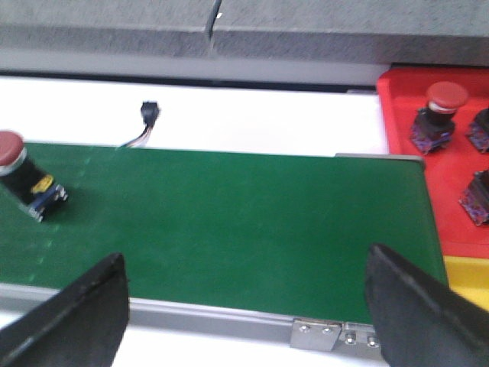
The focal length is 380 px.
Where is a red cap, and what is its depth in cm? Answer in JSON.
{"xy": [448, 95], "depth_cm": 37.3}
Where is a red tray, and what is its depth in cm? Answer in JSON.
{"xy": [452, 166], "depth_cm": 41.2}
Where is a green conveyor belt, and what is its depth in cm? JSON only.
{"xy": [267, 233], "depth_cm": 30.0}
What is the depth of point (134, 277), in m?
0.283
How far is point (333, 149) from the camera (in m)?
0.442
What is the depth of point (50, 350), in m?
0.071
